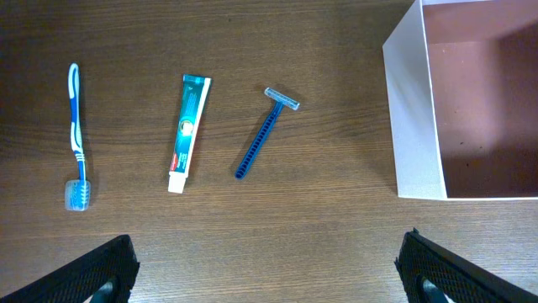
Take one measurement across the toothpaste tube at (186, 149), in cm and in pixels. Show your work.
True span ≈ 14.6 cm
Edge pixels: (180, 193), (197, 76)
Span in the image = √((197 - 180)² + (193 - 76)²) = 118 px
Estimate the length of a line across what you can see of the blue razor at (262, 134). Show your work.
True span ≈ 11.2 cm
Edge pixels: (239, 179), (283, 95)
Span in the image = √((283 - 239)² + (179 - 95)²) = 95 px
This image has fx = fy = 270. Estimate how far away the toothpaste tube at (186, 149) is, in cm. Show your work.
Distance from the camera = focal length · true span / span in the image = 270 · 14.6 / 118 = 33.4 cm
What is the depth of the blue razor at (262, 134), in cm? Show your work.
Distance from the camera = focal length · true span / span in the image = 270 · 11.2 / 95 = 31.8 cm
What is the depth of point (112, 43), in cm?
36.3
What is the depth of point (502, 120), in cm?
32.3
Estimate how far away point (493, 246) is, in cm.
30.4
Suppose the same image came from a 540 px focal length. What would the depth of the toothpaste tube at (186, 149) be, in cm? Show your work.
Distance from the camera = focal length · true span / span in the image = 540 · 14.6 / 118 = 66.8 cm
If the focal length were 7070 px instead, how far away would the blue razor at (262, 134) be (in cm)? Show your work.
Distance from the camera = focal length · true span / span in the image = 7070 · 11.2 / 95 = 833.5 cm
